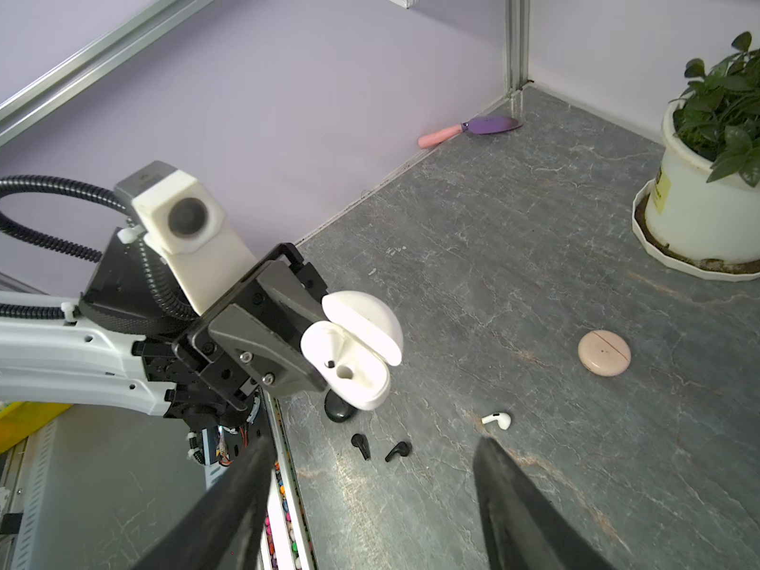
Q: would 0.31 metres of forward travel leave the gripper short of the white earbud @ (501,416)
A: Nope
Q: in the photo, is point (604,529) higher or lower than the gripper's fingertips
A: Lower
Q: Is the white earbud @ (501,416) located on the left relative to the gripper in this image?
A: Nope
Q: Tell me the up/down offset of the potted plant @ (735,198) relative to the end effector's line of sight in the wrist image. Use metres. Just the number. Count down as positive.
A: -0.010
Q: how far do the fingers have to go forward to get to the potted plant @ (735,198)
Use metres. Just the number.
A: 0.239
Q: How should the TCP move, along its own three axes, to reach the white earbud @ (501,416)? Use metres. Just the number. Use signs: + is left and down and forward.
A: (-0.154, 0.220, 0.200)
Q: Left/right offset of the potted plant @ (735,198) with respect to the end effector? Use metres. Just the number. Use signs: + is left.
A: -0.352
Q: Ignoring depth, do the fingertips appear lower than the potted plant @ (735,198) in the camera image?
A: Yep
